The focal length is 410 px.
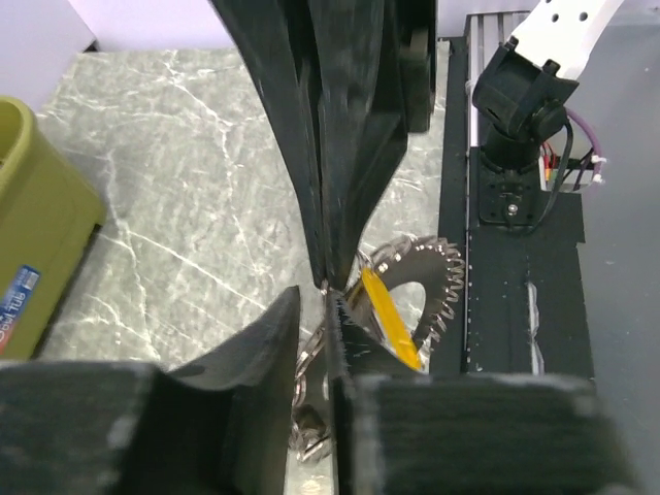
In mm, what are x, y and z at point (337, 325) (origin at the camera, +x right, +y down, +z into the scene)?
(2, 20, 106)

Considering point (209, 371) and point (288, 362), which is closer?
point (209, 371)

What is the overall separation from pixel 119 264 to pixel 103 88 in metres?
0.379

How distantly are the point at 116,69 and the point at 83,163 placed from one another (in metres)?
0.219

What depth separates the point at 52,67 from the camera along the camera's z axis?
0.733 meters

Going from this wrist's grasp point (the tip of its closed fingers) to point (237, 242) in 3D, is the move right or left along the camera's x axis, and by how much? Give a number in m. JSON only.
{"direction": "left", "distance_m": 0.111}

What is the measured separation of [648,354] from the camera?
0.381 m

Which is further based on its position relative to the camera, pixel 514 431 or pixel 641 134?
pixel 641 134

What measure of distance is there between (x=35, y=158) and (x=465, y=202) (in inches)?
19.57

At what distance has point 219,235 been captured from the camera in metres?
0.528

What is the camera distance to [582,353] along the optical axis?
390mm

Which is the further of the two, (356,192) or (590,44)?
(590,44)

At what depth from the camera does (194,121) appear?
0.637 meters

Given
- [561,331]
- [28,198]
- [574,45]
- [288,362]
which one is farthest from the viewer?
[28,198]

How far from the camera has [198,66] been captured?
27.56 inches

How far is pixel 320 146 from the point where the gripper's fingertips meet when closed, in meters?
0.055

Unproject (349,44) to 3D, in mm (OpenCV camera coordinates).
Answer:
(6, -61, 119)

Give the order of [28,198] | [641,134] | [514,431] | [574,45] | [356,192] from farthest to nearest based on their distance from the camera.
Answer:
[641,134], [28,198], [574,45], [356,192], [514,431]

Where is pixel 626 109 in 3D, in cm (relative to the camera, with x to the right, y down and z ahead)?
(38.2, -18.0, 51.2)

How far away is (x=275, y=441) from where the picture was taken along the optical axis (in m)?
0.090

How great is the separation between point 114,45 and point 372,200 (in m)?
0.866

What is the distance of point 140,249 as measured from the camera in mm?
538

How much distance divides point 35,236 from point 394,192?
42.4cm

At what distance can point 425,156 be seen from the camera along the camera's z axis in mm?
534

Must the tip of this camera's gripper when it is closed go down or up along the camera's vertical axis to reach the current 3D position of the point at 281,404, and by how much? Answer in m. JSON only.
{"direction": "down", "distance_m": 0.020}

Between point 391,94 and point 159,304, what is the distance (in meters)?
0.431

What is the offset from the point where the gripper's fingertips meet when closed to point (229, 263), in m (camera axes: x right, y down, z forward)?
(-0.118, -0.001, 0.356)
